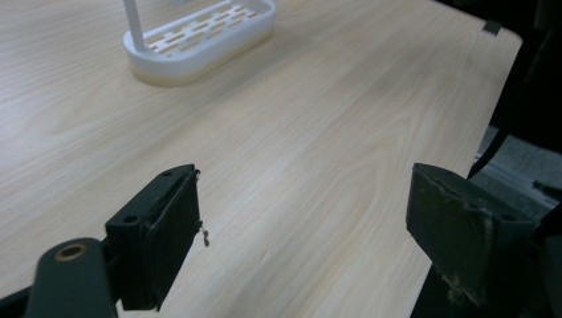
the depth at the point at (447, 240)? I'd say 7.4 centimeters.
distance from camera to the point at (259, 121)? It's roughly 22.7 centimeters from the lens.
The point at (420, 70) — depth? It's roughly 31.6 centimeters from the lens.
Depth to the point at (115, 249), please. Depth: 6.4 centimeters.
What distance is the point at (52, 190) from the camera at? It's about 16.6 centimeters away.
